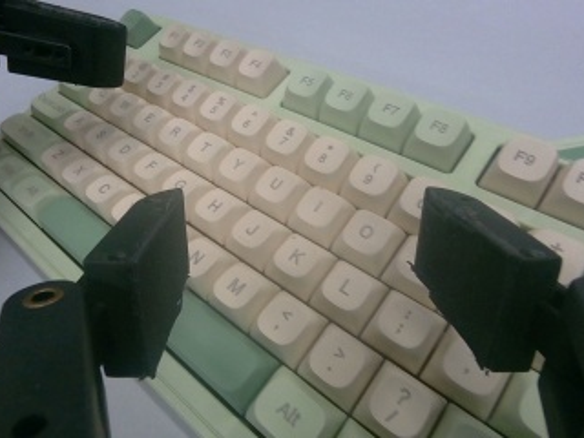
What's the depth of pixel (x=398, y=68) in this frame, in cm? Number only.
21.9
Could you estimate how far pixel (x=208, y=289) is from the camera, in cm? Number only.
12.7
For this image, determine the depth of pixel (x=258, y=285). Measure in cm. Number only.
12.4
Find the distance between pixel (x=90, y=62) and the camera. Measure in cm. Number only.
14.8
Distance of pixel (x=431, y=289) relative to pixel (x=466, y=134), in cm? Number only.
7.2
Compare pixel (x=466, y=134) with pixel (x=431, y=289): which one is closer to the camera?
pixel (x=431, y=289)
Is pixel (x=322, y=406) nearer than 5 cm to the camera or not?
no
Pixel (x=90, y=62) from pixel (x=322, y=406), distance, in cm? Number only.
14.5
